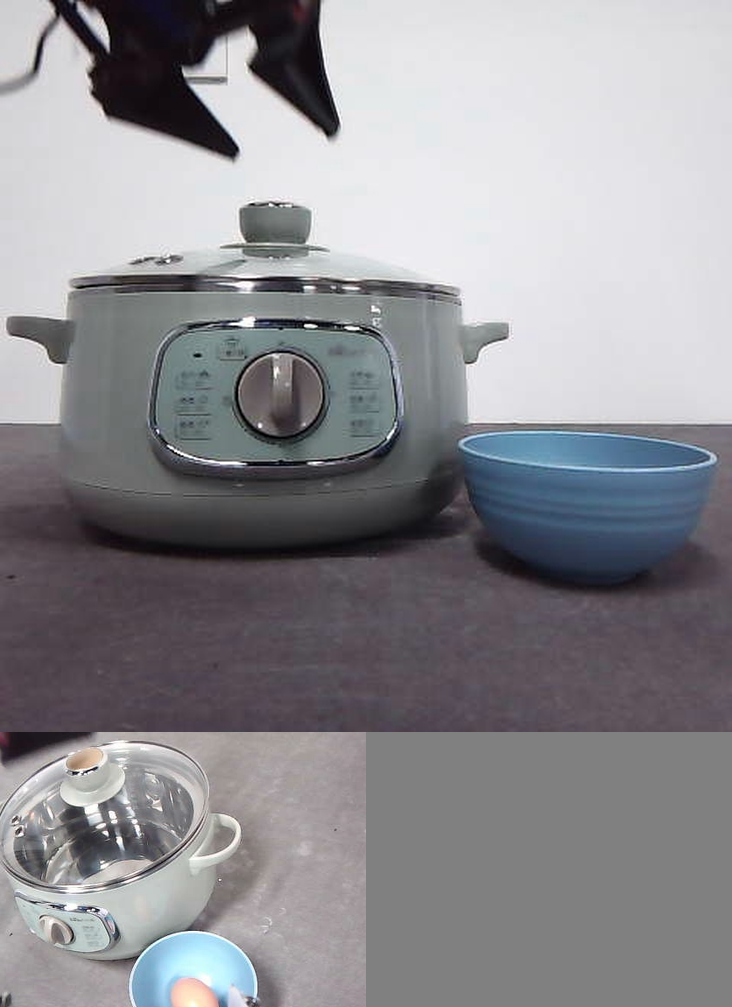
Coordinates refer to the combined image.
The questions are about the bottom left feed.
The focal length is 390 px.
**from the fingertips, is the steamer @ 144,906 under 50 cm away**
yes

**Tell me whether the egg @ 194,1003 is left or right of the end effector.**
right

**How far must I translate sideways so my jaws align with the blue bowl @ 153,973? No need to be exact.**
3 cm right

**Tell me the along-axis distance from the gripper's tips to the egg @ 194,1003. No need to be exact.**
21 cm

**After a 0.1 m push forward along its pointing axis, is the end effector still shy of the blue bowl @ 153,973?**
yes

